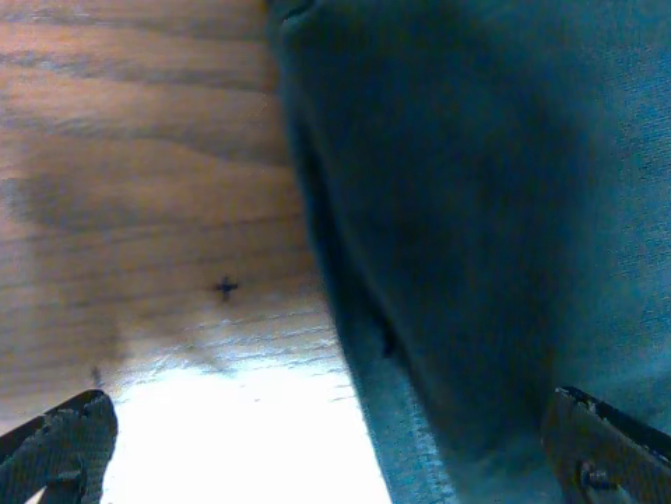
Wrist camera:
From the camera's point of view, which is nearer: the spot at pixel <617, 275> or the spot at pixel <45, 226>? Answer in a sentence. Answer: Depth-wise, of the spot at pixel <617, 275> and the spot at pixel <45, 226>, the nearer is the spot at pixel <45, 226>.
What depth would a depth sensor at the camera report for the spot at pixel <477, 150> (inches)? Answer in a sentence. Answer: The spot at pixel <477, 150> has a depth from the camera of 4.6 in.
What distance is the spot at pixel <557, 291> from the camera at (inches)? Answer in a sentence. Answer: The distance from the camera to the spot at pixel <557, 291> is 5.0 in.
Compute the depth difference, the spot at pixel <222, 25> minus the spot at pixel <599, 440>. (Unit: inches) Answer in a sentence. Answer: The front-to-back separation from the spot at pixel <599, 440> back to the spot at pixel <222, 25> is 1.2 in.
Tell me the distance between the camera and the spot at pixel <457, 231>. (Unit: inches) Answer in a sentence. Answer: In this image, the depth of the spot at pixel <457, 231> is roughly 4.7 in.
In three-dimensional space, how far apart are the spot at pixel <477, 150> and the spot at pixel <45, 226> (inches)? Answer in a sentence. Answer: The segment joining the spot at pixel <477, 150> and the spot at pixel <45, 226> has a length of 4.2 in.
